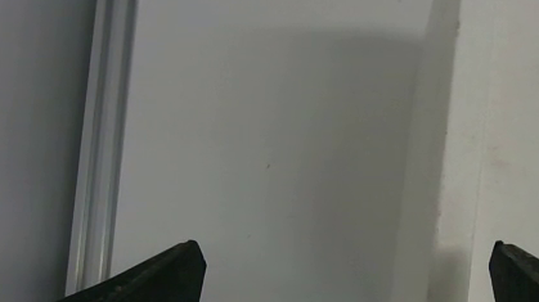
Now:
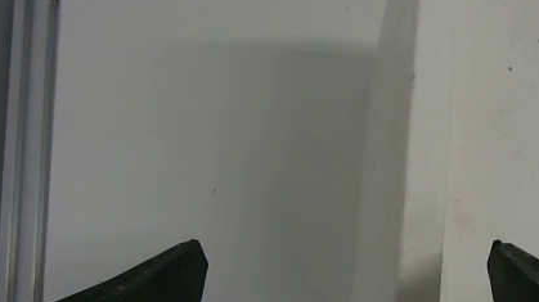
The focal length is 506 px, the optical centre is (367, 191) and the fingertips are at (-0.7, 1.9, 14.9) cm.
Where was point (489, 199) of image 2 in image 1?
[526, 148]
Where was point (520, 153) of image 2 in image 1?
out of view
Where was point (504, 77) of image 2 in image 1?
out of view
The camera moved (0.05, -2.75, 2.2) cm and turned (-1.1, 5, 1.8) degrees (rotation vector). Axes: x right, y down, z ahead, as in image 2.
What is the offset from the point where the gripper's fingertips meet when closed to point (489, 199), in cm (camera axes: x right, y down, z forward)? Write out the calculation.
Match in image 1: (526, 148)
Lens distortion: small
Corrected for the turn = (526, 148) rotated by (1.1, -5, -1.8) degrees = (477, 135)
Parallax in y = 135 - 199 = -64 px
Pixels from centre = 135 - 191 = -56 px
Depth = (focal length * move down - pixels from centre * move ahead) / parallax = (506 * (-2.75) - (-56) * 2.2) / (-64) = (-1391.5 - (-123.2)) / (-64) = -1268.3 / (-64) = 19.8 cm
Right of the camera = (x - centre x) * depth / focal length = (489 - 367) * 19.8 / 506 = 4.8 cm
Down from the camera = (y - centre y) * depth / focal length = (199 - 191) * 19.8 / 506 = 0.3 cm
Offset = (right, down, depth) - fingertips = (4.8, 0.3, 19.8) - (-0.7, 1.9, 14.9) = (5.5, -1.6, 4.9) cm
If I closed now, would that point be between the fingertips? no
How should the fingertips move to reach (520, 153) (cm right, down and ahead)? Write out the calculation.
Match in image 1: out of view, so can't triangulate
Depth: about 19.9 cm
Right of the camera = (x - centre x) * depth / focal length = (520 - 367) * 19.9 / 506 = 6.0 cm
Down from the camera = (y - centre y) * depth / focal length = (153 - 191) * 19.9 / 506 = -1.5 cm
Offset = (right, down, depth) - fingertips = (6.0, -1.5, 19.9) - (-0.7, 1.9, 14.9) = (6.7, -3.4, 5.0) cm
If I closed now, would that point be between the fingertips? no
